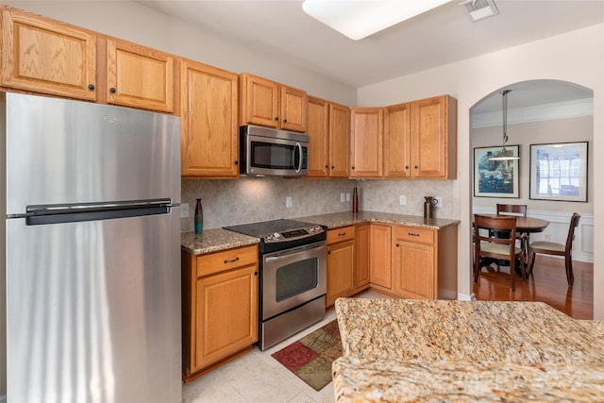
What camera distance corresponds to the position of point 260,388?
197 cm

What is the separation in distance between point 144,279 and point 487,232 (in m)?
5.90

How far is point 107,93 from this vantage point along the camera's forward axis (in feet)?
5.70

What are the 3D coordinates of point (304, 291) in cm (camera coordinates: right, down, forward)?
(2, 82, 264)

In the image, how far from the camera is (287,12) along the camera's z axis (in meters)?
2.31

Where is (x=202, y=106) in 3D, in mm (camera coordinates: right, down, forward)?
(-753, -721, 2197)

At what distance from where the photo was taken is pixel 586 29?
254 cm

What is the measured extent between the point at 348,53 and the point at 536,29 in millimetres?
1658

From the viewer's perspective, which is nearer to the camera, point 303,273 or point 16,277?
point 16,277

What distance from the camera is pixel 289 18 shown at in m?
2.39

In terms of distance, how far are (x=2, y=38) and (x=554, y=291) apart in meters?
5.51

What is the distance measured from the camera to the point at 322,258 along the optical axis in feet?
9.13

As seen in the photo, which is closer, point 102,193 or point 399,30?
point 102,193

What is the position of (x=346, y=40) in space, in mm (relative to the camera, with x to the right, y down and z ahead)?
(426, -1534, 2760)

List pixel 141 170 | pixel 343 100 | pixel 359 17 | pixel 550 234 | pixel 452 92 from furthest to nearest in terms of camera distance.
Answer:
pixel 550 234 > pixel 343 100 > pixel 452 92 > pixel 359 17 > pixel 141 170

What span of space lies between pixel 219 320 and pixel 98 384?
2.50 feet

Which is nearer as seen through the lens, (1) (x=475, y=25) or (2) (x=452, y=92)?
(1) (x=475, y=25)

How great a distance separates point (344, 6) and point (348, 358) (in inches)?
78.6

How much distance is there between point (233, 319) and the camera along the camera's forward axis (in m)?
2.16

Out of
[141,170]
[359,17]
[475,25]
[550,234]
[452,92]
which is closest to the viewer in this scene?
[141,170]

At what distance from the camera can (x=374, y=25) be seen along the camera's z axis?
2.07 m

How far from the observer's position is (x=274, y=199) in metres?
3.18

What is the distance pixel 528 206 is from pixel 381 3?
532cm
